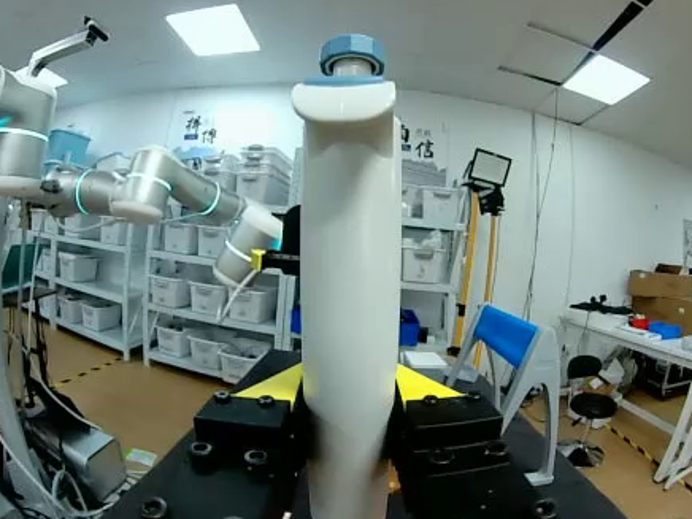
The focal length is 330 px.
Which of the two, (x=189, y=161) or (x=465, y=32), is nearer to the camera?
(x=465, y=32)

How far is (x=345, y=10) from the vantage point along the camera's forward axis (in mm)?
1713

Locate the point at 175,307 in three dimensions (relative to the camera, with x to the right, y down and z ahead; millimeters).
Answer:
(-1305, 374, 2315)

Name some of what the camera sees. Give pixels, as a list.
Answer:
- pipette (348, 337)

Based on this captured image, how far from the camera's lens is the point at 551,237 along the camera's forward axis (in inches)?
103.99

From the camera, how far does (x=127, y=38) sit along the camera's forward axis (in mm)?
1846

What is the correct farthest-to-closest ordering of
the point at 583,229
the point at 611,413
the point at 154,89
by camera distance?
1. the point at 154,89
2. the point at 583,229
3. the point at 611,413

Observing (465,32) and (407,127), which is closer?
(465,32)

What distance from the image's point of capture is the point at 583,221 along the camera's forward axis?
8.597 feet

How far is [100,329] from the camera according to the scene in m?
2.472

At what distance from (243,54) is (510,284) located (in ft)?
9.800

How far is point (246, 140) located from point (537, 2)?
8.406ft

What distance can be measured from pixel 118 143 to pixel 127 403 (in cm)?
273.3

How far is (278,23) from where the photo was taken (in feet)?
6.160

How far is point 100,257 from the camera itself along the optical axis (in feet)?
9.465

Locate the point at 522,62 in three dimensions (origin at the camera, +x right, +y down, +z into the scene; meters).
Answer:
(1.321, -1.454, 1.923)

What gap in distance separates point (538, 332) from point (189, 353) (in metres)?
2.648

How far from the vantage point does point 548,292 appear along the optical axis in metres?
2.640
